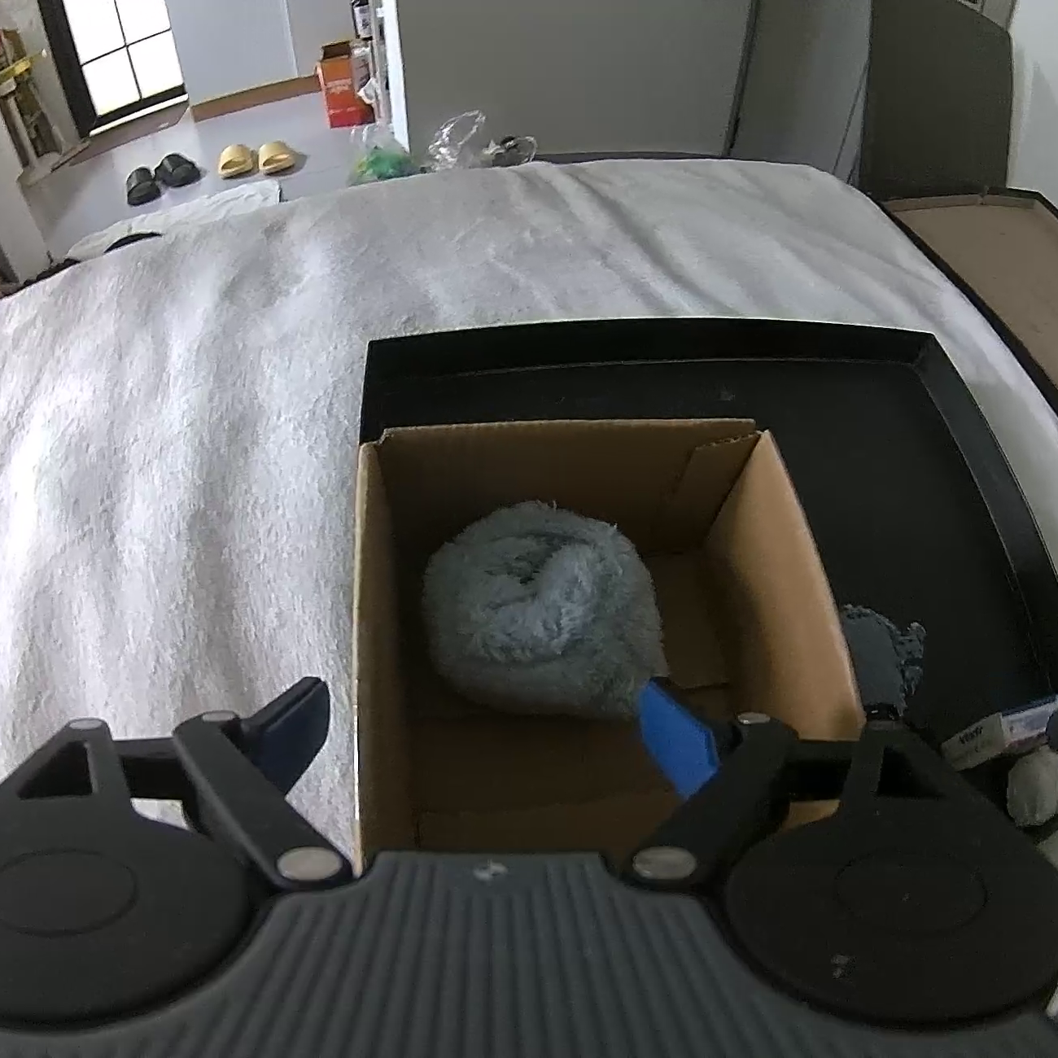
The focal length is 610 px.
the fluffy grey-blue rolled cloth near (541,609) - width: 0.09 m
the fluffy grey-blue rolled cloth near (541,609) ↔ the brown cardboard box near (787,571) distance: 0.09 m
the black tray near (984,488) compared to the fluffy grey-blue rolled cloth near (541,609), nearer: The fluffy grey-blue rolled cloth
